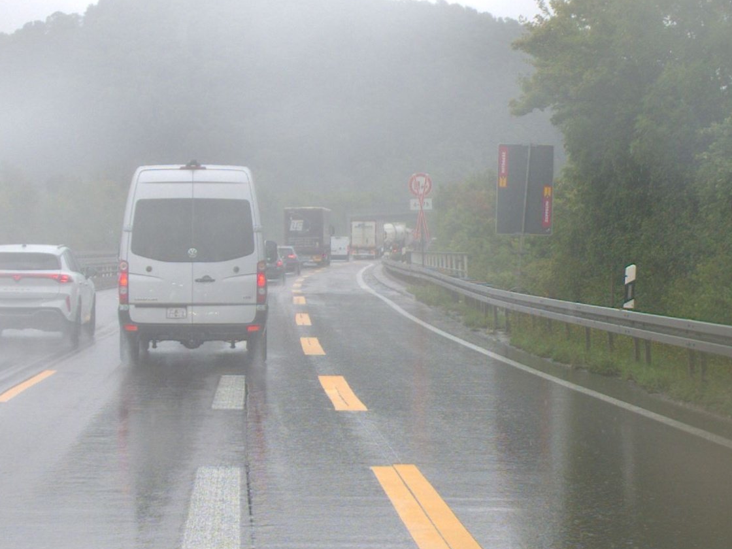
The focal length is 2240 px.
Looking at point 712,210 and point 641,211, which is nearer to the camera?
point 712,210

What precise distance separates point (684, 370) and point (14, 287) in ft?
41.6

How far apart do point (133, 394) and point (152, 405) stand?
288 mm

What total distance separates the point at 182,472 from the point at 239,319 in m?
2.06

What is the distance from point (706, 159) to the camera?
4531 cm

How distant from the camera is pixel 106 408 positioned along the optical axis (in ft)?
93.2

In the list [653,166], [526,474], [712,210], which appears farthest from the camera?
[526,474]

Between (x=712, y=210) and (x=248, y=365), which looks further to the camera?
(x=712, y=210)

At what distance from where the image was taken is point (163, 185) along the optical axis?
93.8 feet

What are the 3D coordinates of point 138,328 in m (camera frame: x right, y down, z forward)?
(-2.89, 0.69, 28.42)

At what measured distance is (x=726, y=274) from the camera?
37.4m

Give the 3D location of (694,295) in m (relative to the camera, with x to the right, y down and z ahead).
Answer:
(5.84, 0.38, 40.11)

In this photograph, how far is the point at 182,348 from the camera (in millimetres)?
28534

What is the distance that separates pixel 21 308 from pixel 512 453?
119ft

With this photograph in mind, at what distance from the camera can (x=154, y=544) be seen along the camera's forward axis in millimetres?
28365

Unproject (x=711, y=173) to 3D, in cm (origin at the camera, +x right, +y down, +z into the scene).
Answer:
(690, -200, 4506)

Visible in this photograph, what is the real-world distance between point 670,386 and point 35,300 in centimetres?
1261

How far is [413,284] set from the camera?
69.1 m

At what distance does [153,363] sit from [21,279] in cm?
633

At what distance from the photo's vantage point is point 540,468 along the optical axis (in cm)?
6871

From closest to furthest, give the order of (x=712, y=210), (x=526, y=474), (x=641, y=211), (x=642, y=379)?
(x=642, y=379) < (x=712, y=210) < (x=641, y=211) < (x=526, y=474)

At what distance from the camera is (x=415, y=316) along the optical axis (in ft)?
226

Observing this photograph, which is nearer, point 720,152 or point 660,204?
point 720,152
